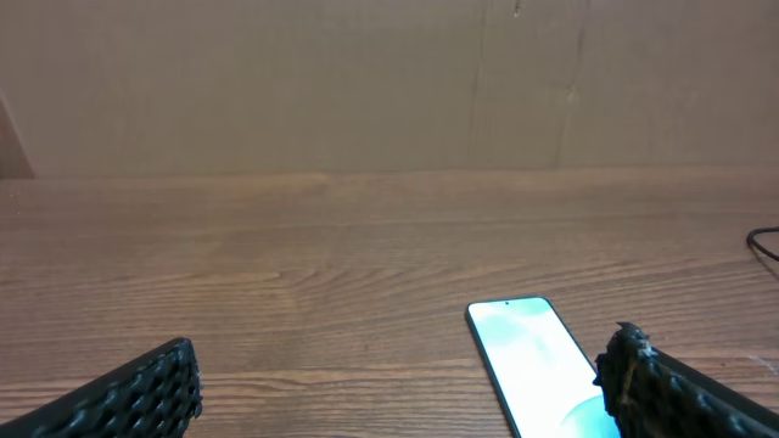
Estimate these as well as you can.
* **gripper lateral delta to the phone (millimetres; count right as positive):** 112
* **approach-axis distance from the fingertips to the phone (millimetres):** 145
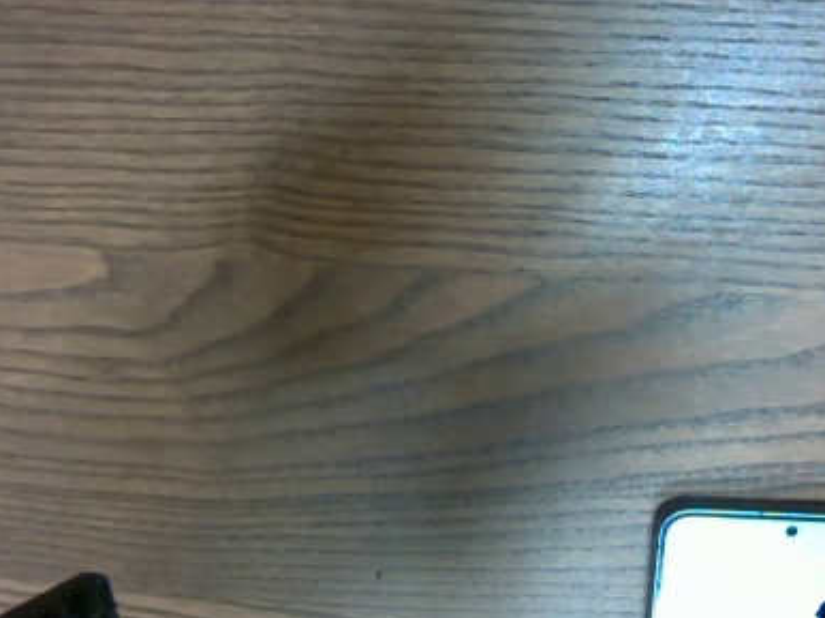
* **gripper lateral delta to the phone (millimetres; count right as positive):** 93
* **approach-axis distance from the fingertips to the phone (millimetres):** 94
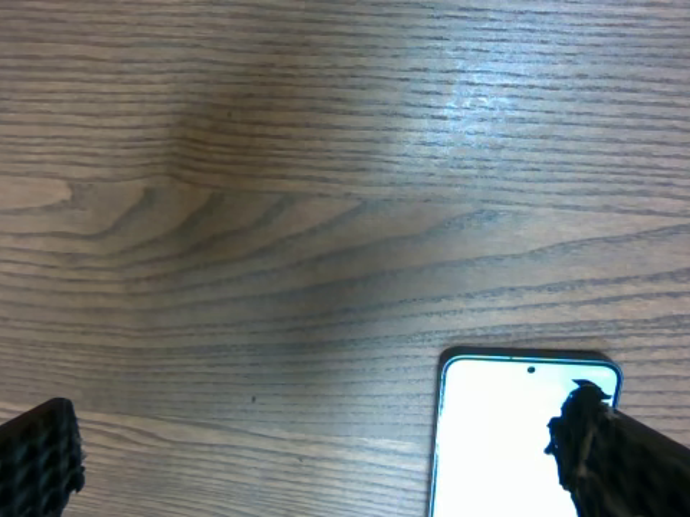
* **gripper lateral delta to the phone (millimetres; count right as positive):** 91
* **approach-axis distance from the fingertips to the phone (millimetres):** 94
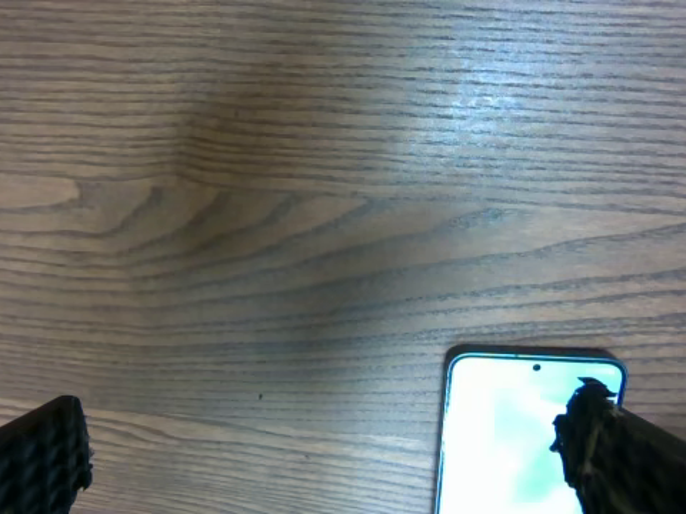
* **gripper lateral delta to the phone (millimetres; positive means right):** 91
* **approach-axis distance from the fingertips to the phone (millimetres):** 94
